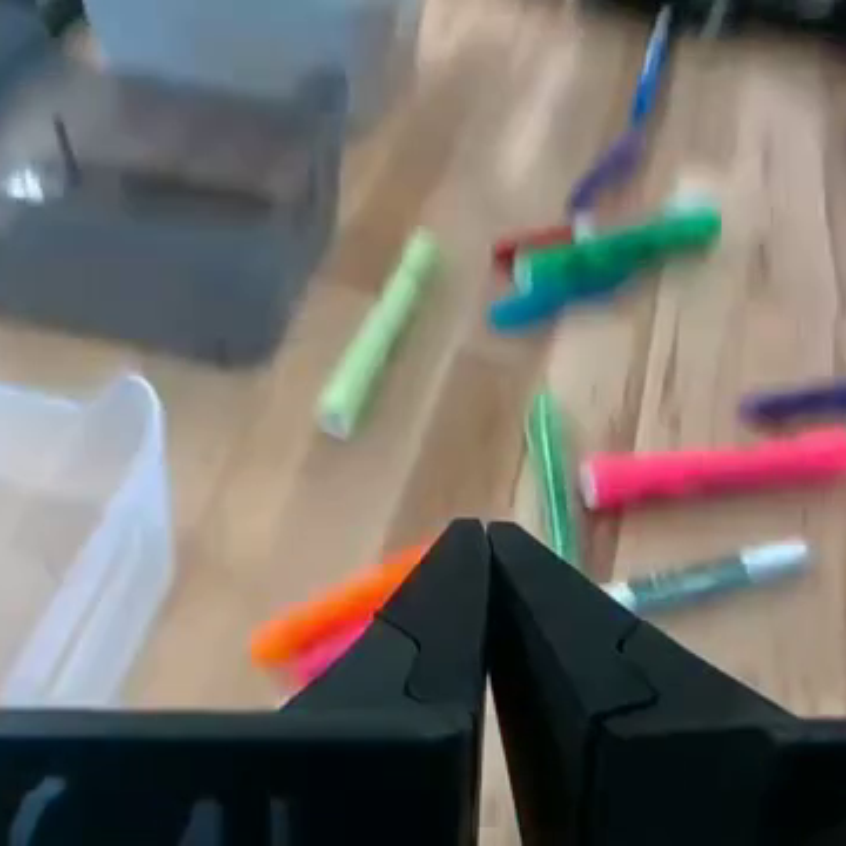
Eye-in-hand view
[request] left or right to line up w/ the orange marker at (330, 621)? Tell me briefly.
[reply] Left!
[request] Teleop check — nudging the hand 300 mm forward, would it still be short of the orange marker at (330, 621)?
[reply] no
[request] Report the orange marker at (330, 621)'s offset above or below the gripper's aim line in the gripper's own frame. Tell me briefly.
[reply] You'd move 98 mm down.
